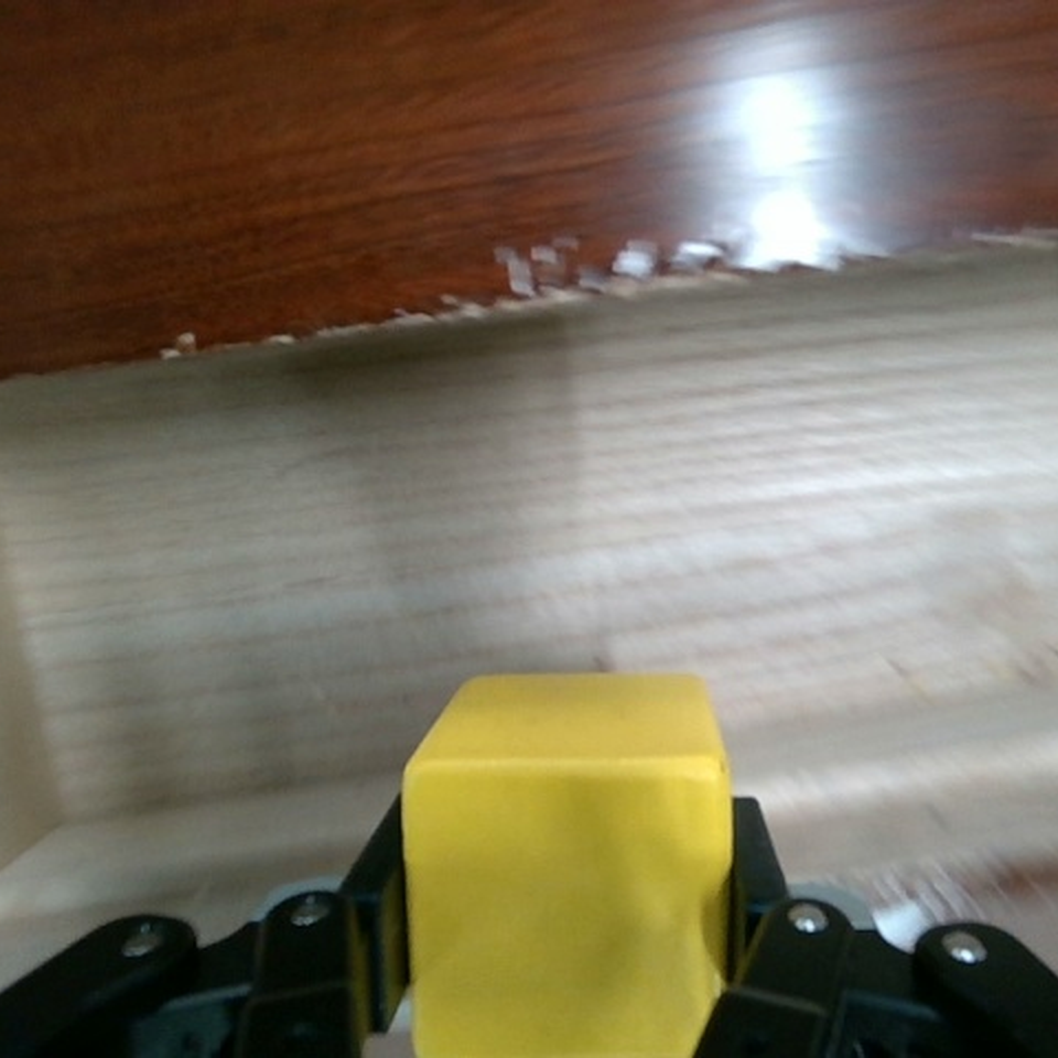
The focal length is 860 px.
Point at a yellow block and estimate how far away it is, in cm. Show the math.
Location: (569, 799)
Opposite edges: (406, 866), (730, 866)
Apparent size = 730 - 406 = 324 px
Real size ≈ 4.9 cm
Depth = focal length · real size / apparent size = 860 · 4.9 / 324 = 13.0 cm
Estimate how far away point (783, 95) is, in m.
0.144
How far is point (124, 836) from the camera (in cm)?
21.9
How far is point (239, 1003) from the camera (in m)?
0.101
